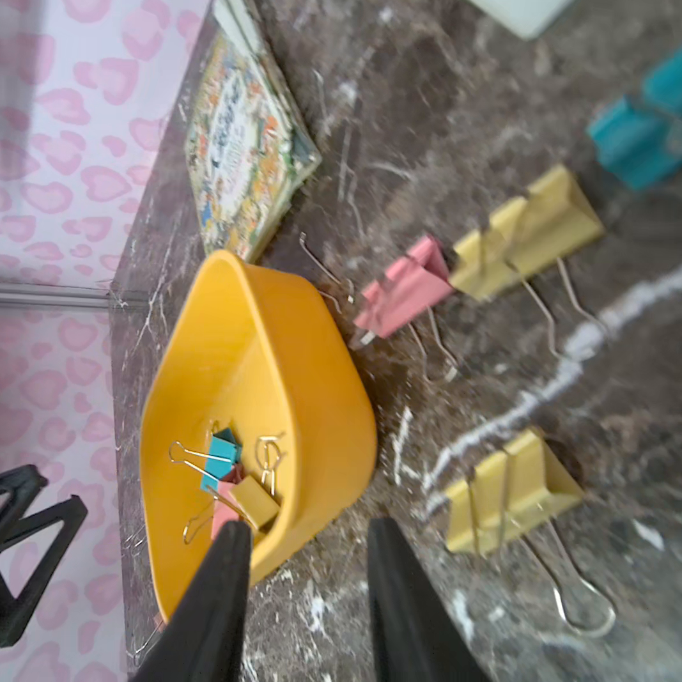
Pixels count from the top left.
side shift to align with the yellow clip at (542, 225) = right: 8 centimeters
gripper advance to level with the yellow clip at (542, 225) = 8 centimeters
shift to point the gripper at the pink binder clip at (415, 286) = right: 5 centimeters, up: 1 centimeter
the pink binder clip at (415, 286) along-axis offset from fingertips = 12 centimeters
